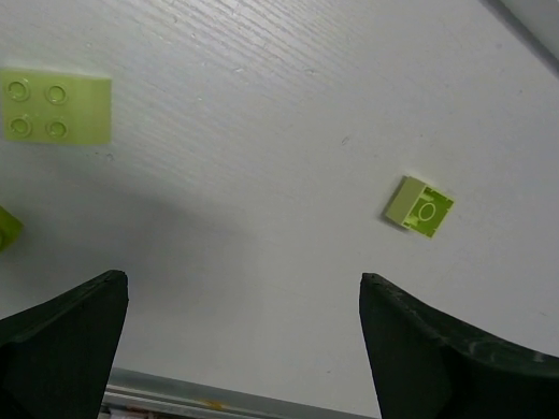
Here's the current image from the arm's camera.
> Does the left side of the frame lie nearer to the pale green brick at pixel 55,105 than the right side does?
yes
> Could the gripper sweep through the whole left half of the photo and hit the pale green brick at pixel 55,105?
yes
